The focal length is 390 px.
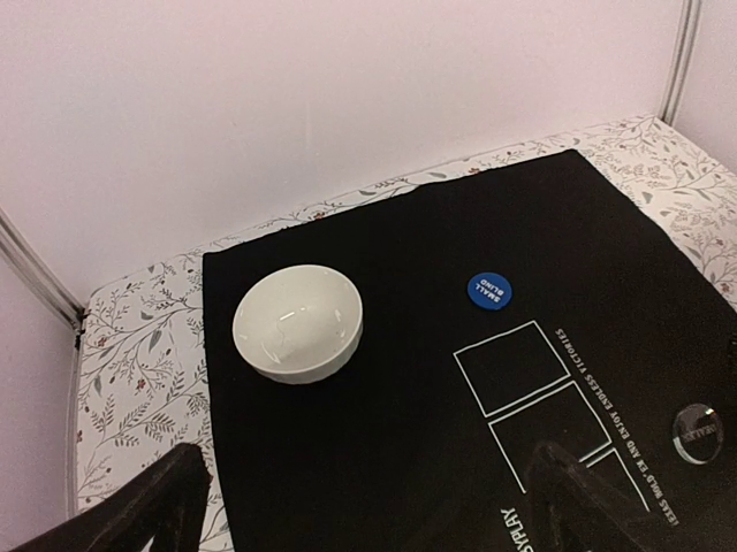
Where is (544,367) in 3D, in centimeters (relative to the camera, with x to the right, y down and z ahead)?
(17.1, 9.1, 34.0)

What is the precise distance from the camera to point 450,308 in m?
0.400

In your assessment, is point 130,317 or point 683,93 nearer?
point 130,317

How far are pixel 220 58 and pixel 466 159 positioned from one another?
380mm

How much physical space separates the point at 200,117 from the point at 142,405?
33.1cm

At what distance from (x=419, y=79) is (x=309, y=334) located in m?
0.344

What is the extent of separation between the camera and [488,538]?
0.816ft

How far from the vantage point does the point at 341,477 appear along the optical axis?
0.300 meters

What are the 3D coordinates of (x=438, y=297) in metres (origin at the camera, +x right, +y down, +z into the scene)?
(0.078, 0.027, 0.412)

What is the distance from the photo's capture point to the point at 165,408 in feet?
1.183

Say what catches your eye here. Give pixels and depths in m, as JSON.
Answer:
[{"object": "blue disc", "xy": [492, 289], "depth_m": 0.405}, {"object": "white bowl", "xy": [298, 322], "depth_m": 0.386}]

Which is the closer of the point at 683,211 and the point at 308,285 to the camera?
the point at 308,285

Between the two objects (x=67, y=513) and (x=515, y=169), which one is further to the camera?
(x=515, y=169)

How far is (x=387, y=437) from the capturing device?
320mm

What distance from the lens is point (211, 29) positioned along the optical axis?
339 mm

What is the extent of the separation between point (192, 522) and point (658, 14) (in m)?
0.880

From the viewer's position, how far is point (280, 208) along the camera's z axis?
1.738ft

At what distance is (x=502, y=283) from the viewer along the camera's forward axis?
40.9cm
